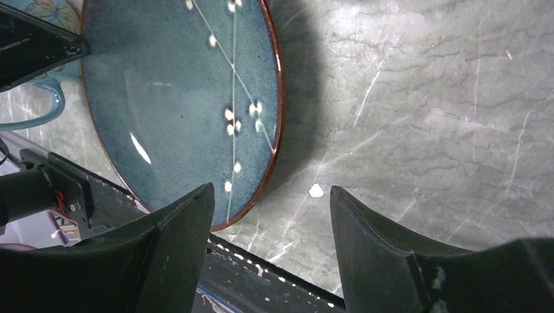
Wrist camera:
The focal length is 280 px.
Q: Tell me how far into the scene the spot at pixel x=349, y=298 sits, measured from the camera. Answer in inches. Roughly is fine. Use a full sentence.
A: In camera coordinates, the spot at pixel x=349, y=298 has a depth of 4in.
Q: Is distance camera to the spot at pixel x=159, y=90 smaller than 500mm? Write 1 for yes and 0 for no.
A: 1
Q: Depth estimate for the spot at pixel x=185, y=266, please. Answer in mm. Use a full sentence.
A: Looking through the camera, the spot at pixel x=185, y=266 is about 105mm away.
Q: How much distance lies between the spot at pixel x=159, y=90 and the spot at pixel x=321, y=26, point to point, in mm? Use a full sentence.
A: From the spot at pixel x=159, y=90 to the spot at pixel x=321, y=26 it is 142mm.
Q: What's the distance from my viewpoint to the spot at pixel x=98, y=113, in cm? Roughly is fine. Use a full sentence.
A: The depth of the spot at pixel x=98, y=113 is 26cm.
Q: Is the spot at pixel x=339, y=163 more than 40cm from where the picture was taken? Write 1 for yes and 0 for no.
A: 0
